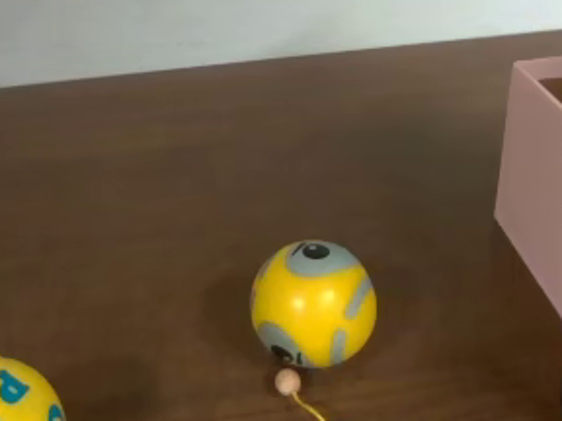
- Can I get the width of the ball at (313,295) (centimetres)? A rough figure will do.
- about 5 cm
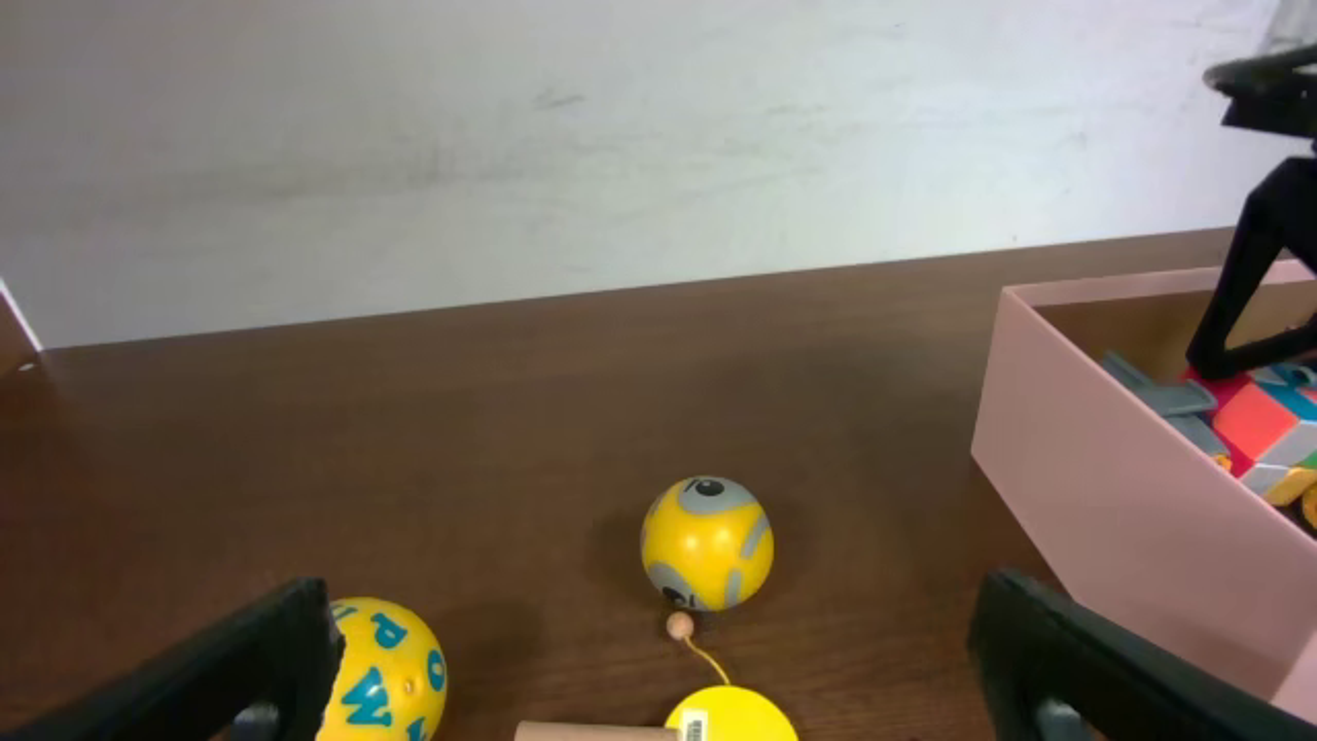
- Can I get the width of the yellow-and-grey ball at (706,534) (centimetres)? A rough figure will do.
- about 5 cm
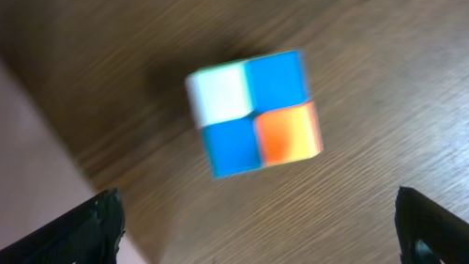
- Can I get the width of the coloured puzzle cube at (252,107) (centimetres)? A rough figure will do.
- about 5 cm
